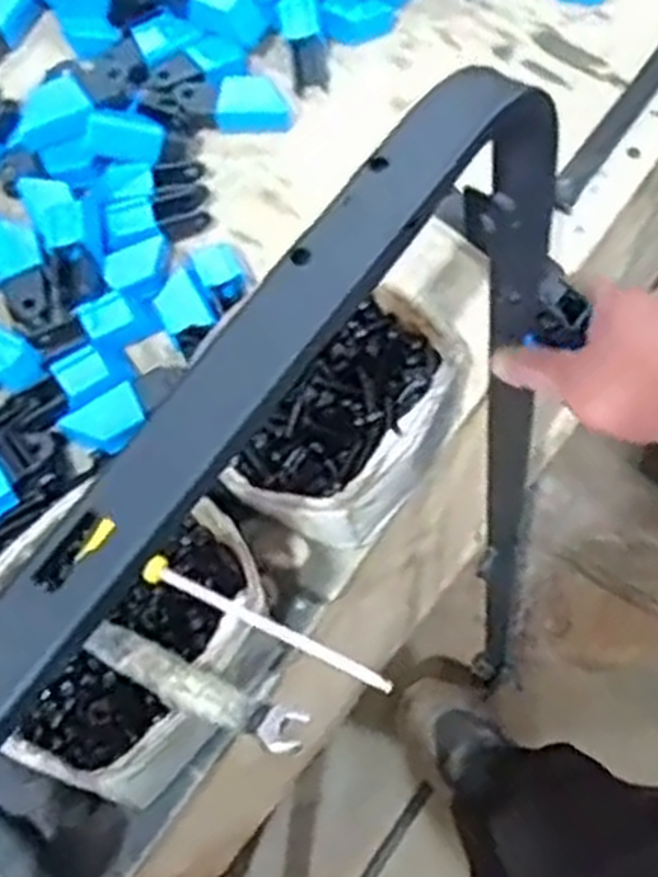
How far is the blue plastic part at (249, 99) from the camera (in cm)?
79.0
